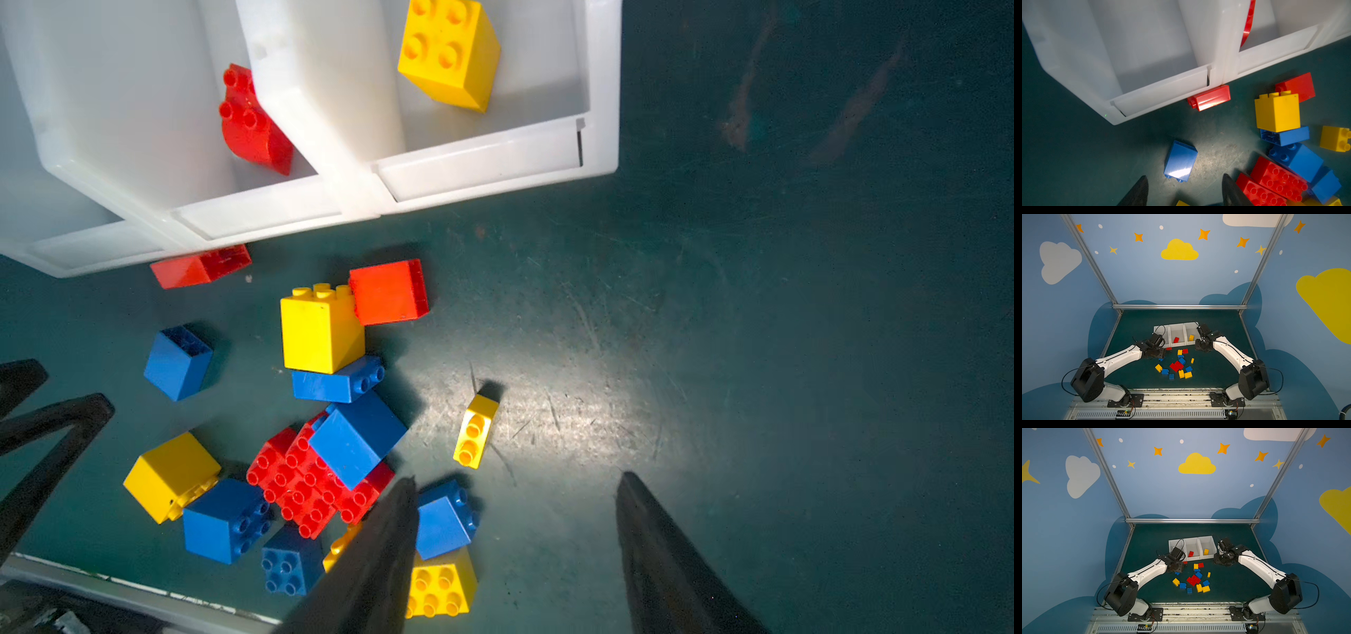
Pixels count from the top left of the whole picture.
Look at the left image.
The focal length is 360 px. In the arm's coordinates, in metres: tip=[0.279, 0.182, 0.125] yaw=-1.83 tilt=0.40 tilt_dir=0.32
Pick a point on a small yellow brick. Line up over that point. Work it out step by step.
Small yellow brick: at (476, 431)
Where the gripper would land: (548, 361)
Gap right in the picture ≈ -0.038 m
Gap up in the picture ≈ -0.035 m
Picture right, in the arm's axes = (cos(yaw), sin(yaw)) = (cos(-1.83), sin(-1.83)) = (-0.256, -0.967)
Picture up, in the arm's axes = (-sin(yaw), cos(yaw)) = (0.967, -0.256)
Move = gap right × picture right + gap up × picture up = -0.038 × (-0.256, -0.967) + (-0.035) × (0.967, -0.256) = (-0.024, 0.046) m
Target = tip + move = (0.279, 0.182) + (-0.024, 0.046) = (0.255, 0.228) m
Distance to move = √((-0.024)² + 0.046²) = 0.052 m
Lined up already (within 0.02 m)? 0.052 ≥ 0.02, so no
